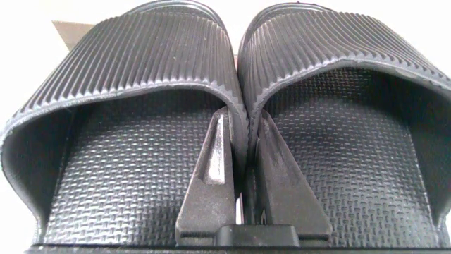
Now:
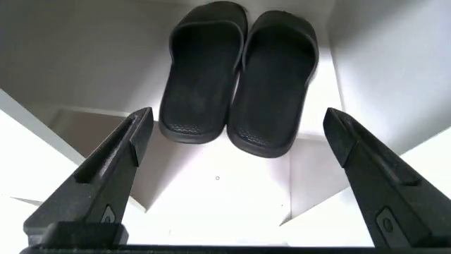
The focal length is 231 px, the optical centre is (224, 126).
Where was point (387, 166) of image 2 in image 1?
on the gripper
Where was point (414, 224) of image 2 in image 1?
on the gripper
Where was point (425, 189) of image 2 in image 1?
on the gripper
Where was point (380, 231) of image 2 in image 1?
on the gripper
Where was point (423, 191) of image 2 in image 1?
on the gripper
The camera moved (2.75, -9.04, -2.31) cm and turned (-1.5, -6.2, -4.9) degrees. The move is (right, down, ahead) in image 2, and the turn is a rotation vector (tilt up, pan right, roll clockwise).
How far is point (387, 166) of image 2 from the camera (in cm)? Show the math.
Same point in image 1: it moves with the camera, so can't triangulate
Depth by eye: about 8.3 cm
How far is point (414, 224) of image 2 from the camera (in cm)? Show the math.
Same point in image 1: it moves with the camera, so can't triangulate
Depth by eye: about 6.7 cm
